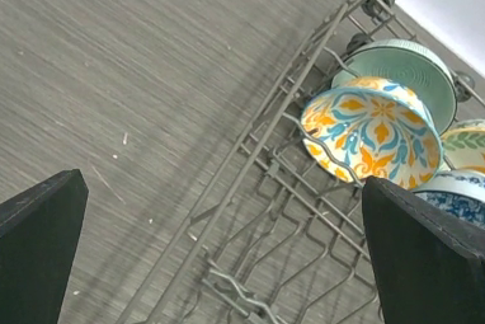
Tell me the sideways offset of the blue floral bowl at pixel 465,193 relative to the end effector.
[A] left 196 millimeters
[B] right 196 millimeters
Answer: B
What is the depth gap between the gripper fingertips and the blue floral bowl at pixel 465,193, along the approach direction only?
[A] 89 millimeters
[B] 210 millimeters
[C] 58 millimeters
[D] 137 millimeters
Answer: D
